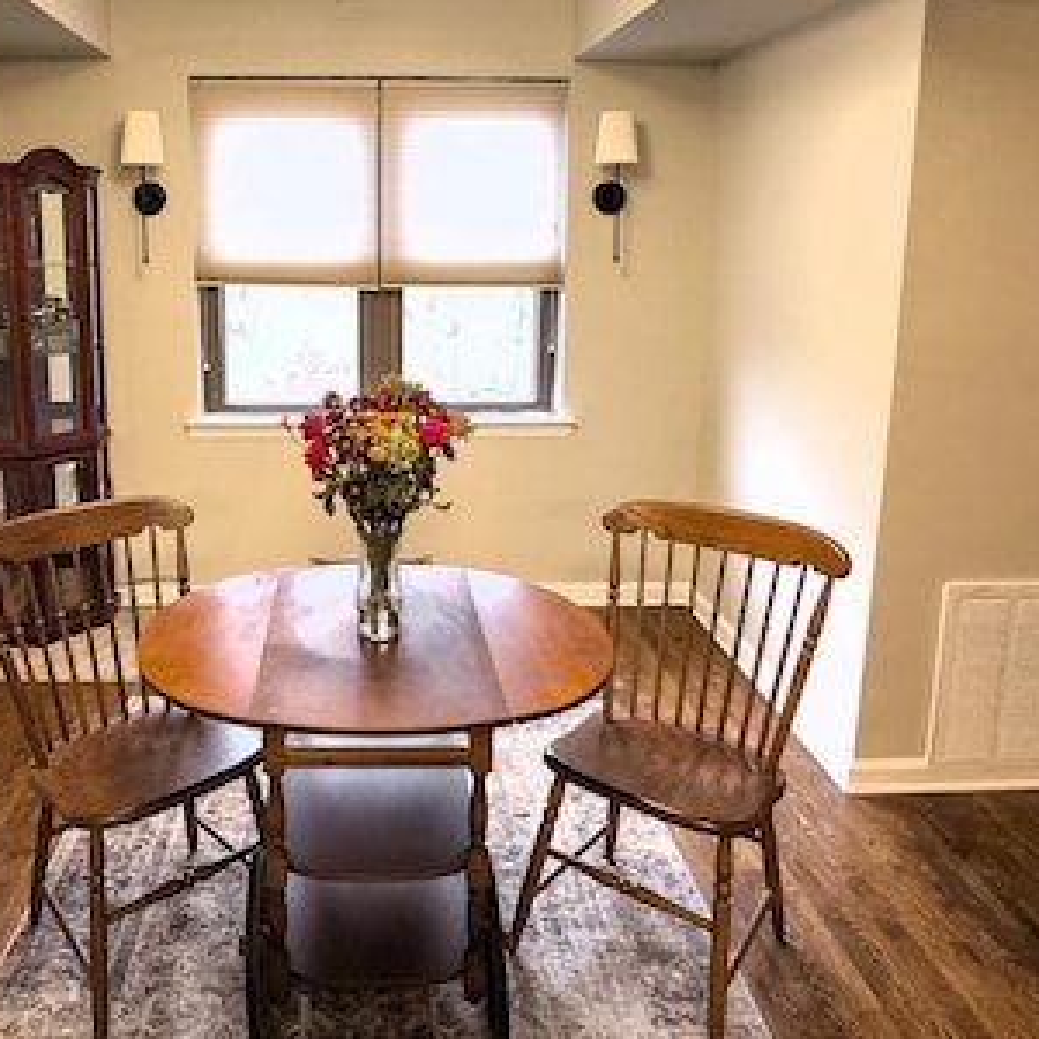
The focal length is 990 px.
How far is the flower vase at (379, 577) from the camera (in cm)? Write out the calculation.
Opposite edges: (379, 525), (378, 645)
Real span ≈ 26.0 cm
Span in pixels = √((379 − 378)² + (645 − 525)²) = 120 px
Distance = focal length × real span ÷ span in pixels = 990 × 26.0 ÷ 120 = 214.5 cm
